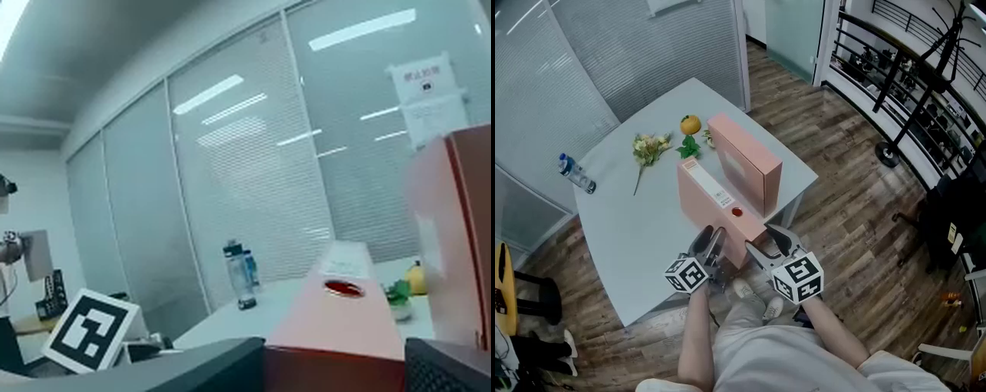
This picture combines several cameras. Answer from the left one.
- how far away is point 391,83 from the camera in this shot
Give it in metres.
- about 1.2 meters
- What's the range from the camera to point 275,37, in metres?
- about 1.6 meters
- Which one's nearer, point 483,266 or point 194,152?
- point 483,266
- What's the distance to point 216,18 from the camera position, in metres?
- about 1.9 meters
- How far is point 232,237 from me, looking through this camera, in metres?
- about 1.8 meters
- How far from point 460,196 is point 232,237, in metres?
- about 1.7 meters
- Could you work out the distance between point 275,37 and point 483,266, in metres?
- about 1.9 meters
